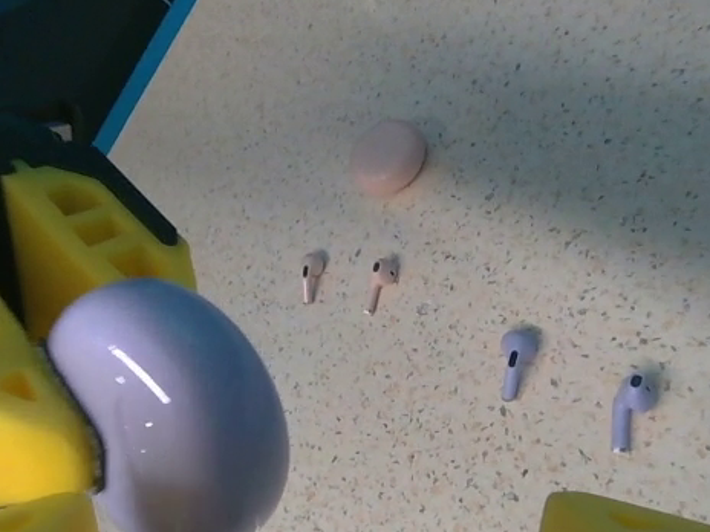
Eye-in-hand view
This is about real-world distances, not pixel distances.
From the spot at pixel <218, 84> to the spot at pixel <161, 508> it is 20 inches.
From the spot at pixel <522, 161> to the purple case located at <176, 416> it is 11 inches.
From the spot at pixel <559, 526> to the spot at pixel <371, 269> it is 11 inches.
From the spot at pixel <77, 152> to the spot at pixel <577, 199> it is 10 inches.
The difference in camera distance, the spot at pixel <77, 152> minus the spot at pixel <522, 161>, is -8 inches.
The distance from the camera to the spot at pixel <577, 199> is 12 inches.
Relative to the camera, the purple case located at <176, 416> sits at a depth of 3 inches.
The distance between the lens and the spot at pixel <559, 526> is 3 inches.
